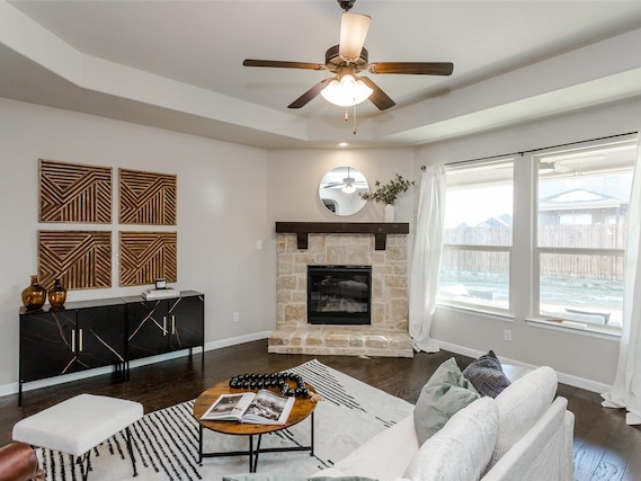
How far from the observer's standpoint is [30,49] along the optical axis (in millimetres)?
2484

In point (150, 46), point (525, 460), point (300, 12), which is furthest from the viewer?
point (150, 46)

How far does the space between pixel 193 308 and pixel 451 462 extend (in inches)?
134

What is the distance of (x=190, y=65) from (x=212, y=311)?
2.77 m

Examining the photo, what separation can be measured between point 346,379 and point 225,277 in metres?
2.06

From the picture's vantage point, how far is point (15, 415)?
9.40ft

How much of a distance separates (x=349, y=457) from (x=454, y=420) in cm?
58

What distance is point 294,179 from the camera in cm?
491

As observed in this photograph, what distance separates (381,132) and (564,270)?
2.44 meters

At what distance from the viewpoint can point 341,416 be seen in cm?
276

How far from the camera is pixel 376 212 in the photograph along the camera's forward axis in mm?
4766

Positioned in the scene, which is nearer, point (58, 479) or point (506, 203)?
point (58, 479)

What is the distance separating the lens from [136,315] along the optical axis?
3.58 meters

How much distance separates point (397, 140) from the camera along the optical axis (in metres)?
4.35

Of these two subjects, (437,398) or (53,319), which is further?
(53,319)

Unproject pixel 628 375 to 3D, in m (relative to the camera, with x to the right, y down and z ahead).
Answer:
(2.48, 1.09, 2.83)

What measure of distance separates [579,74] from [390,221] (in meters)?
2.45

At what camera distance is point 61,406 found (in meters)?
2.07

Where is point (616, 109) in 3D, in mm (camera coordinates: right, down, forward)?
(2591, -1142, 3071)

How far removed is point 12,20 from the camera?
2345 mm

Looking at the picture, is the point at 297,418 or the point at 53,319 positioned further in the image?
the point at 53,319

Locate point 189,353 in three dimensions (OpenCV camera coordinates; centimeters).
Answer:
(-152, 131, 422)

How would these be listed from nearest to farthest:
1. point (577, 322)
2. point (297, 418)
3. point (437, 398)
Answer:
point (437, 398)
point (297, 418)
point (577, 322)
